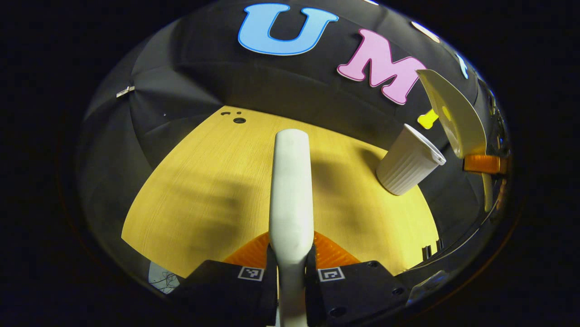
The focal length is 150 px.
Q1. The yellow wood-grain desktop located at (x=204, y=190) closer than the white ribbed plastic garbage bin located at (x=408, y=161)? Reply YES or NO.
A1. YES

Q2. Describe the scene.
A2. A fisheye view shows a gripper holding a long, pale object with a rounded end over a yellow wood-grain tabletop. A white ribbed container stands tilted in the view on the right side of the table. Large colorful letters are on the dark surface behind it.

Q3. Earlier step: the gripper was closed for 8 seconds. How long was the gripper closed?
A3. 8 seconds

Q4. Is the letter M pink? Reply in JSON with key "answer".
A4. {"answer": "yes"}

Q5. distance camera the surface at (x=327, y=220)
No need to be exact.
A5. Approx. 31 cm

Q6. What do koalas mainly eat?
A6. Koalas mainly eat eucalyptus leaves.

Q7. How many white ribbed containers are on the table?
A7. Just one

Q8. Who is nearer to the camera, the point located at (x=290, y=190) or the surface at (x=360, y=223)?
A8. The point located at (x=290, y=190)

